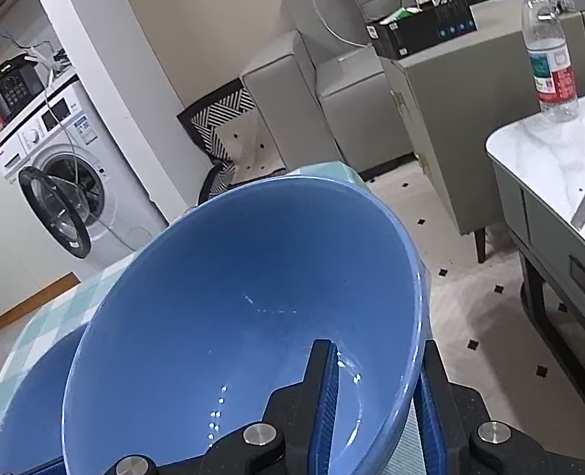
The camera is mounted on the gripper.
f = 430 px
The point at (161, 287) and the point at (126, 27) differ in depth, and the closer of them is the point at (161, 287).
Seen from the camera, the point at (275, 39) lies further off than the point at (465, 372) by about 1.02 m.
By my estimate, the point at (149, 210) is 1.77 m from the camera.
The estimated depth of the point at (520, 279) from the camera is 0.79 m.
The straight-line distance between the point at (149, 210) and the point at (520, 279) is 1.49 m.
The point at (255, 166) lies at roughly 2.12 m from the camera.
